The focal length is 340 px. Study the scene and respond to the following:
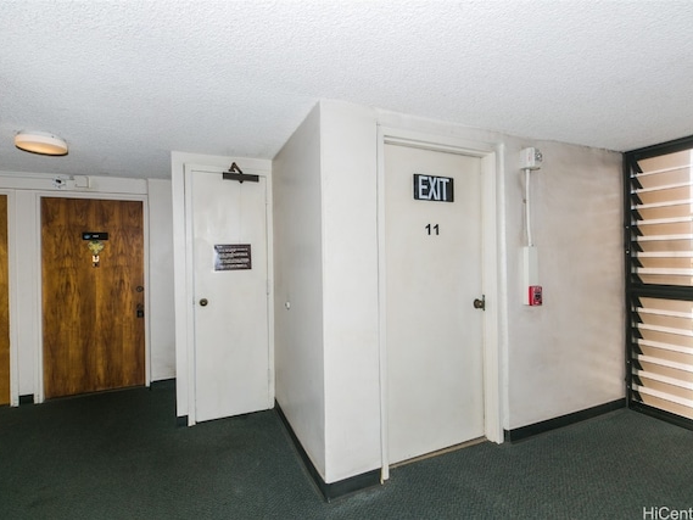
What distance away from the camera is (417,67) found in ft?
5.45

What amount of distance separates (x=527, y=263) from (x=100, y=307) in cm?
439

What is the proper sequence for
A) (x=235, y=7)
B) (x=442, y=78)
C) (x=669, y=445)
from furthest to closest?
(x=669, y=445)
(x=442, y=78)
(x=235, y=7)

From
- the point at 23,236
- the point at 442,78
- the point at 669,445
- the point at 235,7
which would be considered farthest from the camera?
the point at 23,236

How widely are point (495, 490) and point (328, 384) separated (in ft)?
4.00

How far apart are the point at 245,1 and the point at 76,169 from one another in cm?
334

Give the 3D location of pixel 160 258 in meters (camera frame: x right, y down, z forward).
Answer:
(-2.21, -0.01, 4.08)

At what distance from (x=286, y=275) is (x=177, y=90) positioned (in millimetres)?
1492

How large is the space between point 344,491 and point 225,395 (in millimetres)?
1584

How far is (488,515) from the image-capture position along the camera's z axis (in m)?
1.86

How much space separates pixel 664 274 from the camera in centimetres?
290

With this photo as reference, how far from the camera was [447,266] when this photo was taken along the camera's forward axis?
252 centimetres

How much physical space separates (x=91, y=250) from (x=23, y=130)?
1.72 meters

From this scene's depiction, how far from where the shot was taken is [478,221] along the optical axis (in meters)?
2.64

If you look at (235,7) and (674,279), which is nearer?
(235,7)

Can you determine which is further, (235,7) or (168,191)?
(168,191)

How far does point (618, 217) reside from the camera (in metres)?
3.12

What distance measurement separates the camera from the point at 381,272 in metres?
2.17

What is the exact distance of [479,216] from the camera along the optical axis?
104 inches

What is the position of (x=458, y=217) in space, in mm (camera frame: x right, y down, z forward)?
(860, -325, 2566)

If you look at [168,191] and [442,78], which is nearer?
[442,78]

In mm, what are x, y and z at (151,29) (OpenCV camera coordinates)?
(-774, -916, 1364)

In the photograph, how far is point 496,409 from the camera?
2.58 meters
